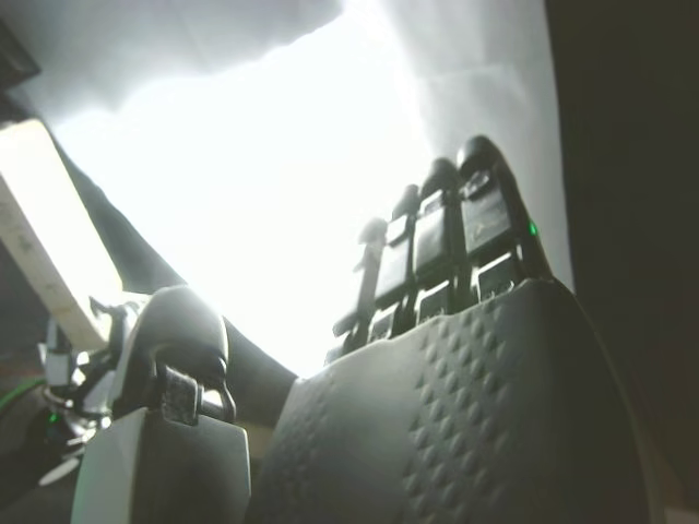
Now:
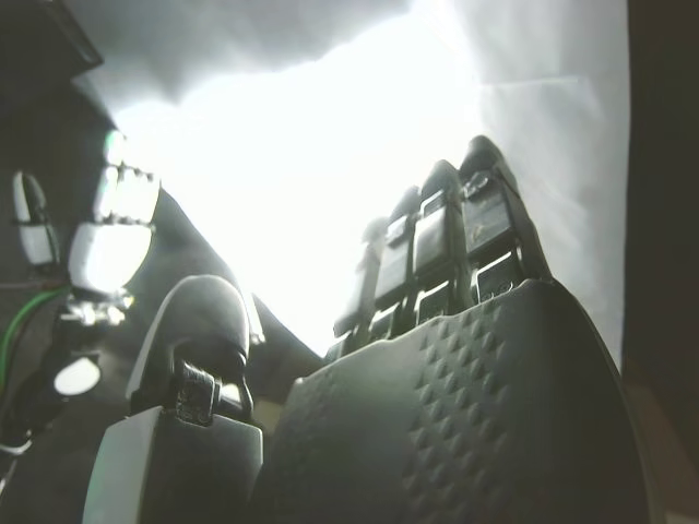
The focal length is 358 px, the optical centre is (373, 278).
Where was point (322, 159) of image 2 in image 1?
[271, 163]
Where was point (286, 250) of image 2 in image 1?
[243, 260]
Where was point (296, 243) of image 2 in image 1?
[252, 252]
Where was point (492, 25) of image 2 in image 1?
[419, 18]
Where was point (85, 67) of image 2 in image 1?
[20, 77]
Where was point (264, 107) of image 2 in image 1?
[208, 112]
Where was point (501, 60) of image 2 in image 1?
[432, 52]
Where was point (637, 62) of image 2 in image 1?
[556, 48]
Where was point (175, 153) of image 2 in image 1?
[120, 164]
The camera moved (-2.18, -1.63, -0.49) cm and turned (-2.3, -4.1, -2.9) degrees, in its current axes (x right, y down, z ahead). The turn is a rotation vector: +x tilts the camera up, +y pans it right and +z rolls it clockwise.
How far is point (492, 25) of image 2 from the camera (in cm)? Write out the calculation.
Match in image 1: (419, 18)
Lens distortion: small
Without the rotation = (419, 18) rotated by (2.3, 4.1, 2.9) degrees = (461, -5)
Disparity in x = 461 - 492 = -31 px
Pixels from centre = 461 - 373 = 88 px
Depth = (focal length · move right - pixels from centre · move ahead) / disparity = (358 · (-2.18) - 88 · (-0.49)) / (-31) = (-780.44 - (-43.12)) / (-31) = -737.32 / (-31) = 23.8 cm
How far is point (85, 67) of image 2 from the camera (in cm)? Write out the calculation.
Match in image 1: (20, 77)
Lens distortion: too large to triangulate
Depth ≈ 45.0 cm
